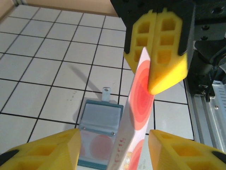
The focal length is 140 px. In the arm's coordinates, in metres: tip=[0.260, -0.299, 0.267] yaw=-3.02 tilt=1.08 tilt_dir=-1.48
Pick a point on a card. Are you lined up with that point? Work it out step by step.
Card: pixel (141, 95)
Where the gripper would land if lowered vertically: (114, 136)
Offset right in the picture ≈ 0.020 m
Offset up in the picture ≈ 0.028 m
Picture right, in the arm's axes = (cos(yaw), sin(yaw)) = (cos(-3.02), sin(-3.02)) = (-0.993, -0.121)
Picture up, in the arm's axes = (-sin(yaw), cos(yaw)) = (0.121, -0.993)
Move = offset right × picture right + offset up × picture up = 0.020 × (-0.993, -0.121) + 0.028 × (0.121, -0.993) = (-0.016, -0.030) m
Target = tip + move = (0.260, -0.299) + (-0.016, -0.030) = (0.244, -0.329) m
Length of the move = √((-0.016)² + (-0.030)²) = 0.034 m
Lined up (within 0.02 m)? 0.034 ≥ 0.02, so no
